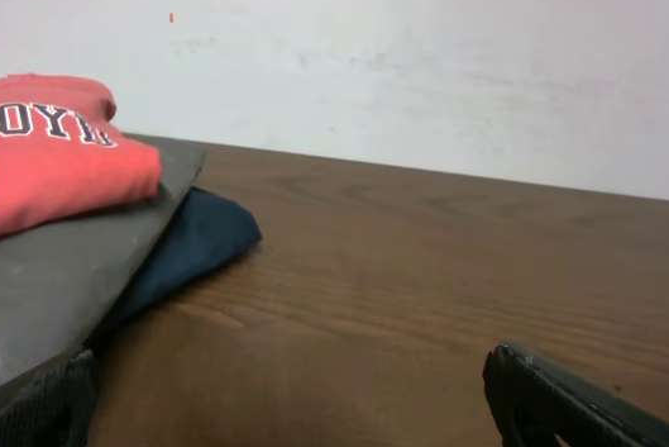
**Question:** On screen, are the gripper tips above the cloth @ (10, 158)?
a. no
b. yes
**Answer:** a

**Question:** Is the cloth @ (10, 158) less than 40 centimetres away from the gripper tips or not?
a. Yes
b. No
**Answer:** a

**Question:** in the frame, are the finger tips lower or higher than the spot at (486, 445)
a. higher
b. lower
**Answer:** a

